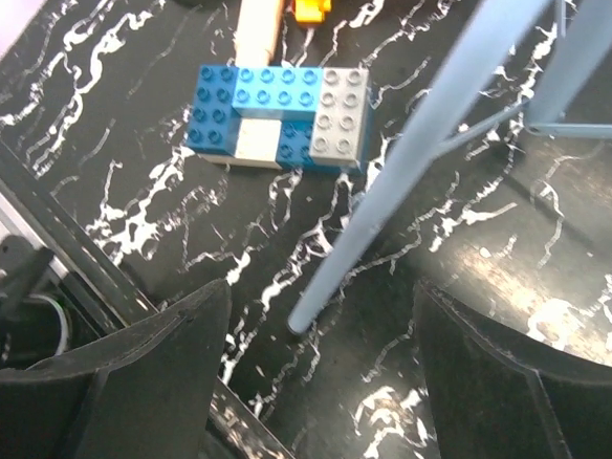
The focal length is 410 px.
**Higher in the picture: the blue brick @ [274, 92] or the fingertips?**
In the picture, the blue brick @ [274, 92] appears higher than the fingertips.

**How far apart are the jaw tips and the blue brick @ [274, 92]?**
Distance is 0.189 metres.

